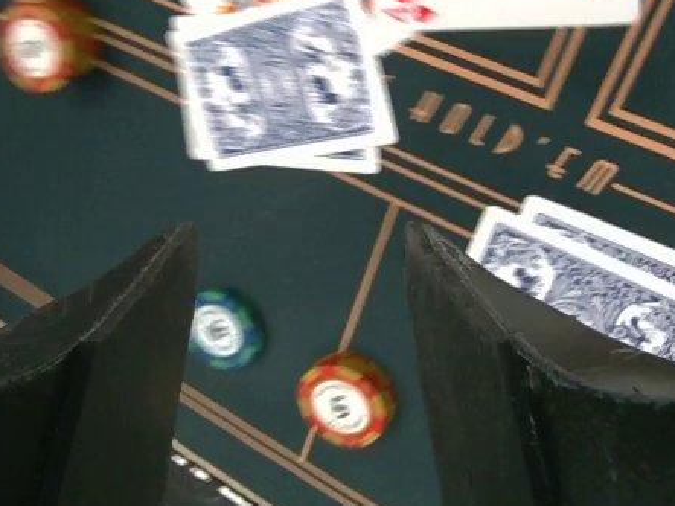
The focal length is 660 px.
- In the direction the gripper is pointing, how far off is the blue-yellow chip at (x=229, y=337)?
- ~6.8 centimeters
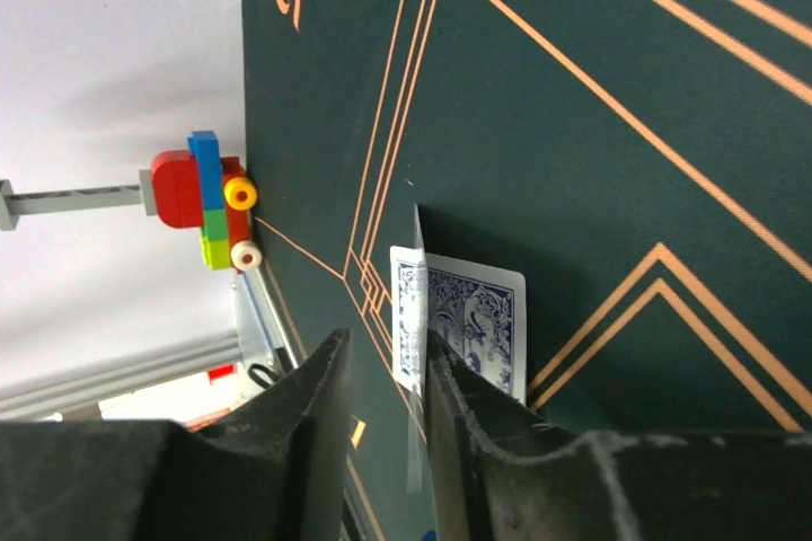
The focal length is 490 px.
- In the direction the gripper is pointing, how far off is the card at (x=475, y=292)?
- ~2.8 centimeters
